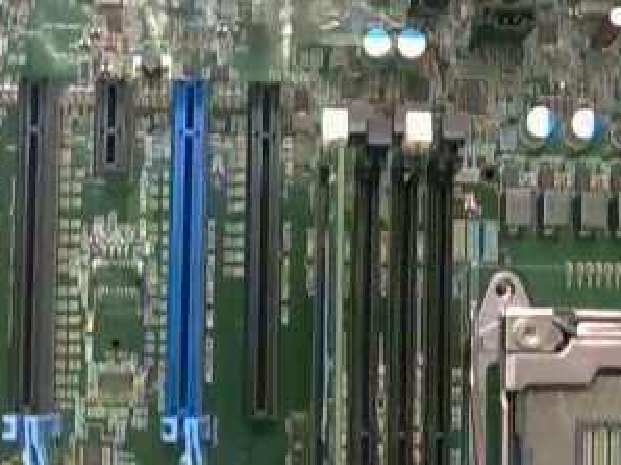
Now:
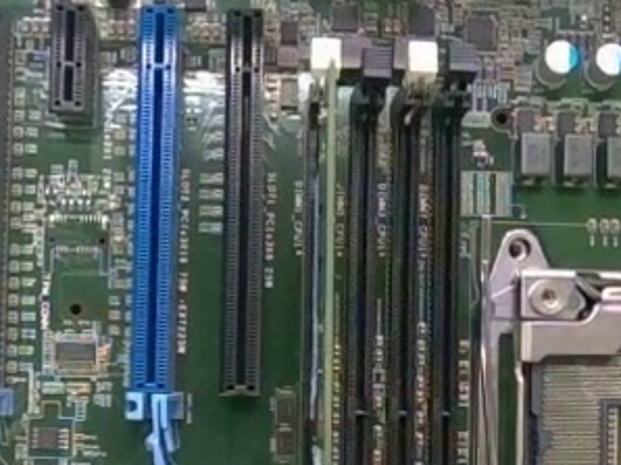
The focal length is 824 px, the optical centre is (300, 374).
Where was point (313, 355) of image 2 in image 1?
[324, 384]
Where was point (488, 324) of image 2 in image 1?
[477, 356]
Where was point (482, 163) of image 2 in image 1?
[472, 214]
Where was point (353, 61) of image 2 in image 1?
[358, 126]
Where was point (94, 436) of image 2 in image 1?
[132, 455]
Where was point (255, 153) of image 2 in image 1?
[273, 207]
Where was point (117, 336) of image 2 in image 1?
[152, 367]
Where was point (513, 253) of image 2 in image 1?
[499, 293]
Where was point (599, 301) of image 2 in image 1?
[574, 335]
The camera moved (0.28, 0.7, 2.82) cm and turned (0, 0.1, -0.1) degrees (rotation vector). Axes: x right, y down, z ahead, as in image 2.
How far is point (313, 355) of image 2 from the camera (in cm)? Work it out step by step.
Same point in image 1: (324, 384)
Lens distortion: small
Corrected for the turn = (324, 384) rotated by (0, -0.1, 0.1) degrees = (323, 384)
Disparity in y = 384 - 355 = 29 px
Pixels from centre = 384 - 374 = 10 px
Depth = (focal length * move down - pixels from centre * move ahead) / disparity = (824 * 0.7 - 10 * 2.82) / 29 = (576.8 - 28.2) / 29 = 548.6 / 29 = 18.9 cm
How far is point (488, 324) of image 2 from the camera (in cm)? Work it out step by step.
Same point in image 1: (477, 356)
Lens distortion: small
Corrected for the turn = (477, 356) rotated by (0, -0.1, 0.1) degrees = (476, 356)
Disparity in y = 356 - 324 = 32 px
Pixels from centre = 356 - 374 = -18 px
Depth = (focal length * move down - pixels from centre * move ahead) / disparity = (824 * 0.7 - (-18) * 2.82) / 32 = (576.8 - (-50.76)) / 32 = 627.56 / 32 = 19.6 cm
